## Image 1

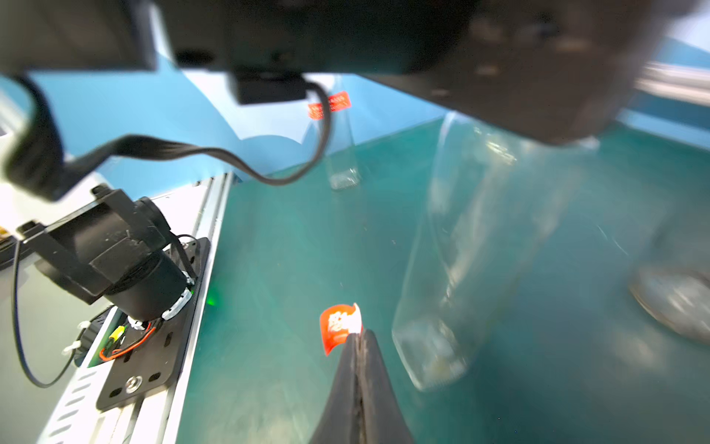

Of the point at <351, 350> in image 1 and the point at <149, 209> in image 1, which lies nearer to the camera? the point at <351, 350> in image 1
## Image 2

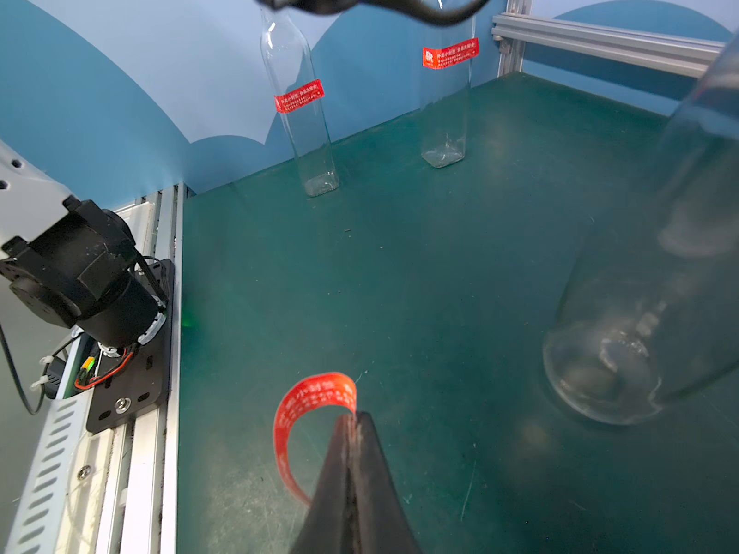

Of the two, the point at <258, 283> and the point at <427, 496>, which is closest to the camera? the point at <427, 496>
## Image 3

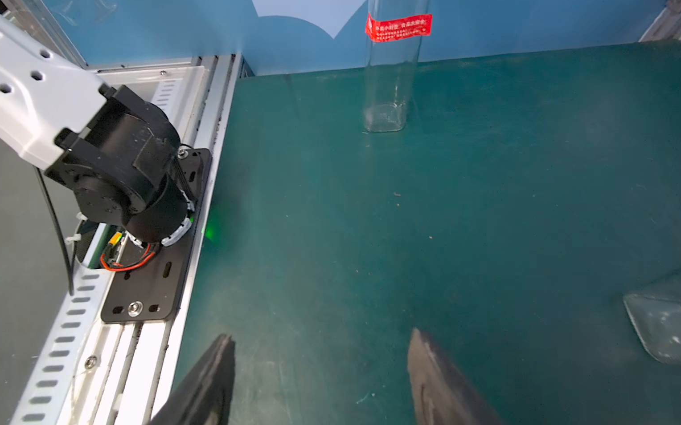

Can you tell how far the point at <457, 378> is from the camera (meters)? 0.080 meters
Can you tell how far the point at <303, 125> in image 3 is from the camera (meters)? 0.420 meters
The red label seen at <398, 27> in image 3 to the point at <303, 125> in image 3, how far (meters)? 0.179 meters
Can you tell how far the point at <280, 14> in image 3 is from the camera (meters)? 0.454 meters
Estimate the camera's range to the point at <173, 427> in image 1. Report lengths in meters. 0.218 meters
